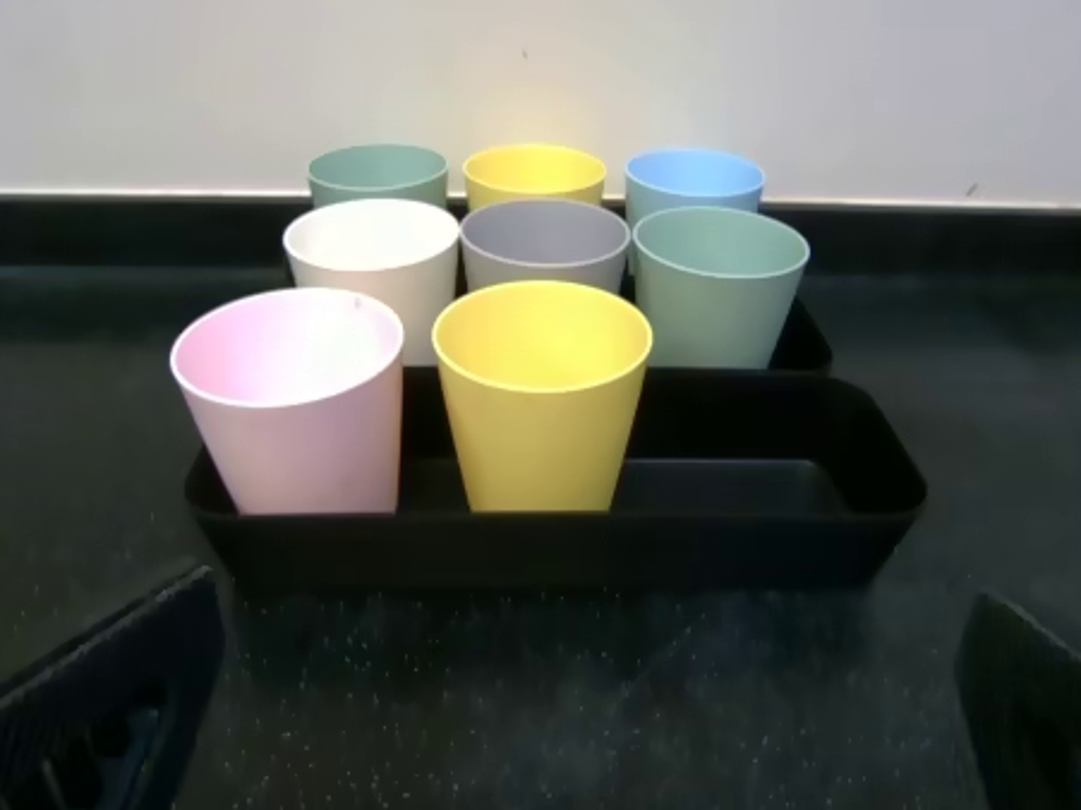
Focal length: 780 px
### Which of the two, the black tray located at (796,454) or the yellow cup located at (542,343), is further from the camera?
black tray

### Check whether the width of the pink cup located at (286,360) is under 1 inch. Answer yes or no.
no

### How wide is the yellow cup located at (542,343) from the gripper's point of view, in inches? Leave out the unit.
2.6

